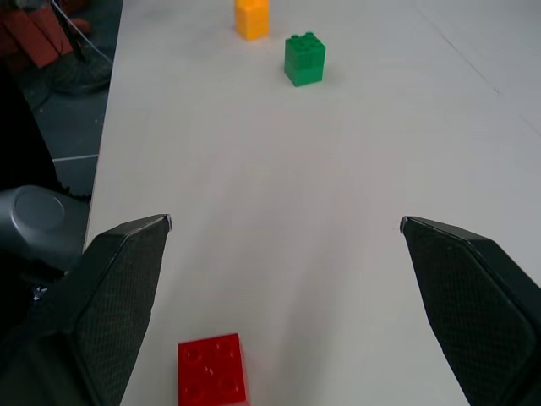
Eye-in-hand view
(1) Can you estimate how wide the green cube at column 305, row 51 actually is?
A) 39 mm
B) 22 mm
Solution: A
(2) Need depth of the red cube at column 211, row 370 from the camera.
A) 157 mm
B) 86 mm
Solution: A
(3) For the log: distance between the orange-yellow cube at column 250, row 12 and the green cube at column 305, row 51?
A) 75 mm
B) 164 mm
C) 111 mm
Solution: C
(4) Which of these two is further from the camera: the green cube at column 305, row 51, the orange-yellow cube at column 250, row 12?
A) the orange-yellow cube
B) the green cube
Solution: A
